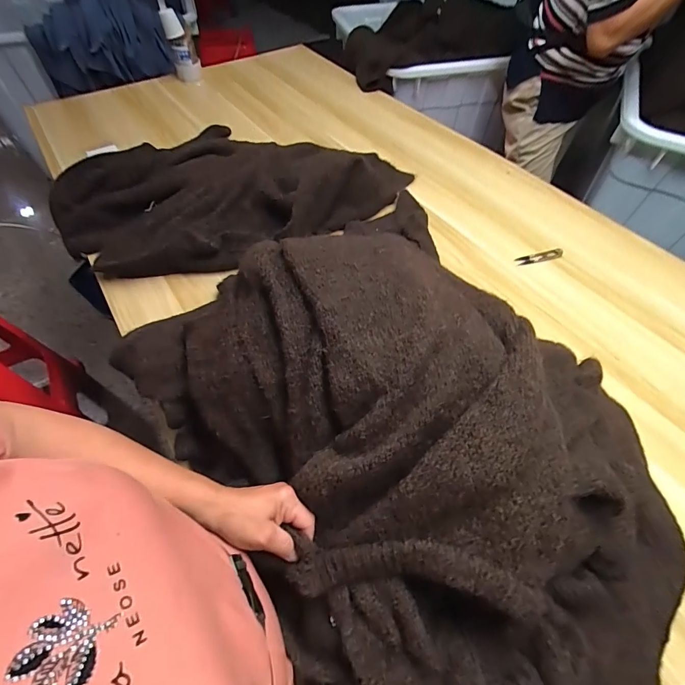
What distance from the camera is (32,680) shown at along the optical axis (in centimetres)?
15.9

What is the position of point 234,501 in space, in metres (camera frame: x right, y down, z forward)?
(-0.104, 0.153, 0.362)

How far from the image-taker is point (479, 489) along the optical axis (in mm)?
348

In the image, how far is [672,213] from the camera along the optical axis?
103.9cm

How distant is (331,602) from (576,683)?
24.5cm

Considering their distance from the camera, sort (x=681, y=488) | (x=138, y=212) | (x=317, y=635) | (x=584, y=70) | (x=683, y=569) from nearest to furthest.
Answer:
1. (x=317, y=635)
2. (x=683, y=569)
3. (x=681, y=488)
4. (x=138, y=212)
5. (x=584, y=70)

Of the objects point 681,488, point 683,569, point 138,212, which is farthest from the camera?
point 138,212

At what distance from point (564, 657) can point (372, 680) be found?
192 millimetres

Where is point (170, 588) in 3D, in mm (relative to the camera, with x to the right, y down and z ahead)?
(-104, 150, 229)

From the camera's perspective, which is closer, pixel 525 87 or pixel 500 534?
pixel 500 534

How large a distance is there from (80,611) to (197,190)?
0.715m

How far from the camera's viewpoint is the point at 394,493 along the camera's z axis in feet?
1.228

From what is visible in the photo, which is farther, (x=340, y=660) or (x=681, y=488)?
(x=681, y=488)

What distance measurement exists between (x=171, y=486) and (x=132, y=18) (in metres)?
1.530

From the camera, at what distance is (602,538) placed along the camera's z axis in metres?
0.413

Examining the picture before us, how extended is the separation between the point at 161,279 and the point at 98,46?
52.98 inches

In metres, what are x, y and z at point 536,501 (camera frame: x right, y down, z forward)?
(0.175, 0.144, 0.340)

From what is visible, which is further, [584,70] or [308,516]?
[584,70]

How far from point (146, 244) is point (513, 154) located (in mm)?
1118

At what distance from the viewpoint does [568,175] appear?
1522 mm

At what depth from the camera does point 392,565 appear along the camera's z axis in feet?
1.162

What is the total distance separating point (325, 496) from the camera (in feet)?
1.287

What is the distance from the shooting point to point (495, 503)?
341 mm
